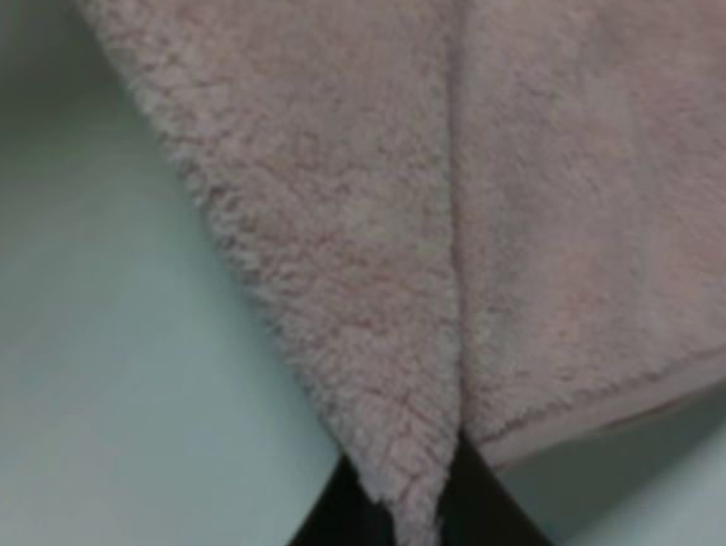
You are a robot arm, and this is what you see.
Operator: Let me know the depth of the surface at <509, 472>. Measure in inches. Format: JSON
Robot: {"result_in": 8.5}
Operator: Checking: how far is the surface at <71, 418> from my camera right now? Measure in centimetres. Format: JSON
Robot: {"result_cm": 21.9}
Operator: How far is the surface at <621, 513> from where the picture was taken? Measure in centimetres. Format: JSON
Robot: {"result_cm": 21.5}
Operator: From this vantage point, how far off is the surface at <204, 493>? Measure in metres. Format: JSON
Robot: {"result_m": 0.217}
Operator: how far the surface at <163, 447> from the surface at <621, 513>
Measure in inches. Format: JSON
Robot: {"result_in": 5.1}
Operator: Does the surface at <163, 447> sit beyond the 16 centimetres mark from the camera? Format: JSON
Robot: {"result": true}
